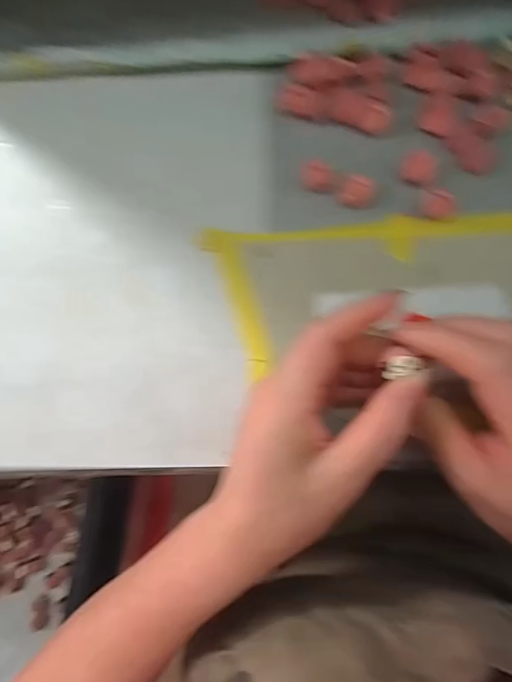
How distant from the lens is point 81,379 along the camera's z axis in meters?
0.266

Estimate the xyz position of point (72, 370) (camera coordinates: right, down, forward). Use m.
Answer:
(-0.122, 0.019, 0.267)

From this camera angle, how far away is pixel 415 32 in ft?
0.911

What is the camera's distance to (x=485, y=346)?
0.178 metres

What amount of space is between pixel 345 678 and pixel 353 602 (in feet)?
0.185

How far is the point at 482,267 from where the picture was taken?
0.261m

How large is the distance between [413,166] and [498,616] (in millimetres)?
257

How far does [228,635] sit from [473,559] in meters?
0.207

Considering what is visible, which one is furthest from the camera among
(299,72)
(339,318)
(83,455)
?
(299,72)

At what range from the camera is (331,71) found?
276mm

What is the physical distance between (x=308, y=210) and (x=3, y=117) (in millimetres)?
238

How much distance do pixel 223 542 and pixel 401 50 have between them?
32.9 cm

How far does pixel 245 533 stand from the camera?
191 millimetres

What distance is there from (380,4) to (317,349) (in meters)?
0.256

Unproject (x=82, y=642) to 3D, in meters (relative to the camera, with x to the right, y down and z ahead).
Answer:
(-0.092, 0.159, 0.212)

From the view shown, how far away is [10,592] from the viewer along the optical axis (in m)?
0.516

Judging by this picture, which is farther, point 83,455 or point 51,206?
point 51,206

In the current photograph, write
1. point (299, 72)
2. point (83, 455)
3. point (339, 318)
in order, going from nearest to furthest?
point (339, 318)
point (83, 455)
point (299, 72)

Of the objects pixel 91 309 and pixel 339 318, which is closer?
pixel 339 318

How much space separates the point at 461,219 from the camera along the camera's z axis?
0.264 meters

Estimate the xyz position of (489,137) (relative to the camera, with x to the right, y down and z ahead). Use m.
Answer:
(0.155, -0.135, 0.267)

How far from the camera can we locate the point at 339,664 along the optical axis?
170 millimetres
